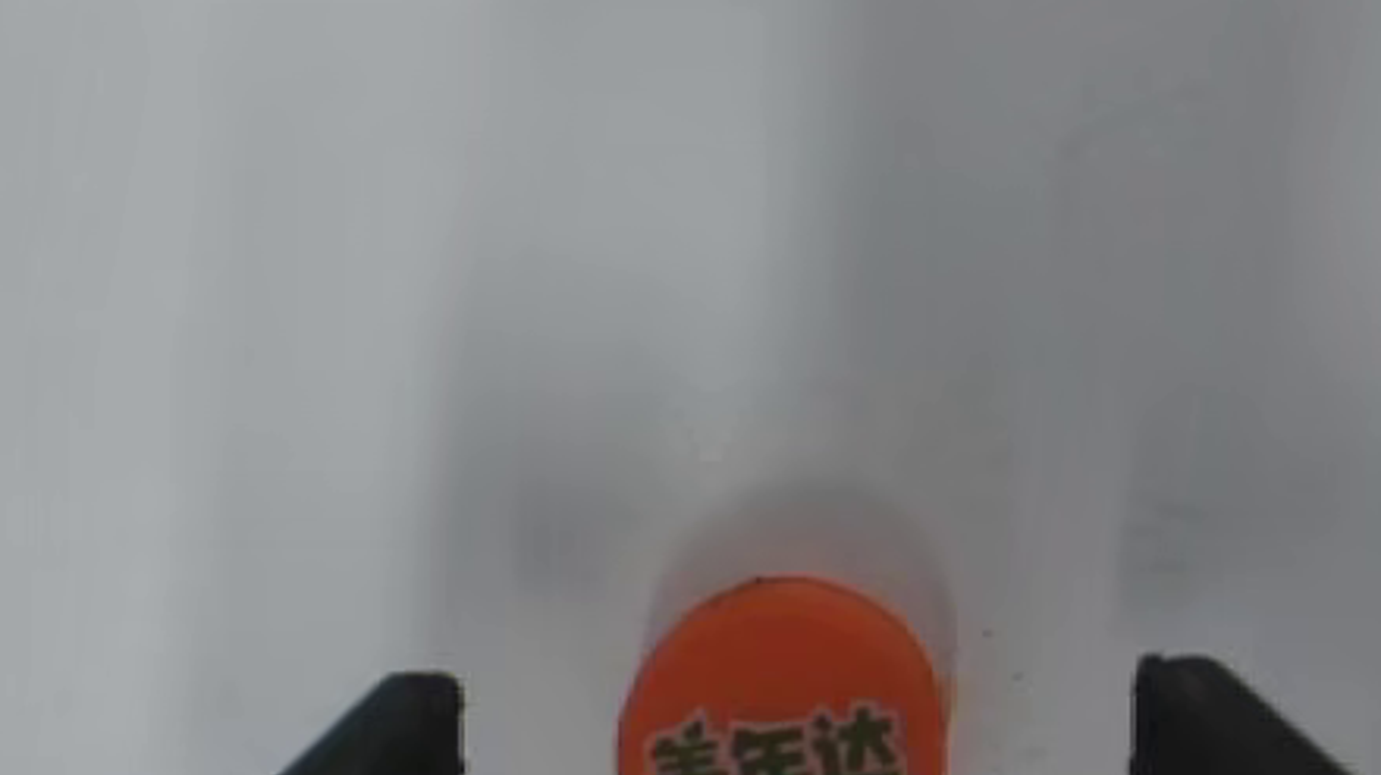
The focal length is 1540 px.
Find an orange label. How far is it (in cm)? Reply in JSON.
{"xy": [783, 732], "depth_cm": 13.9}
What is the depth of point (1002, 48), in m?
0.145
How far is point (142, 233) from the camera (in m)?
0.152
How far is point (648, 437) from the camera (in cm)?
15.0
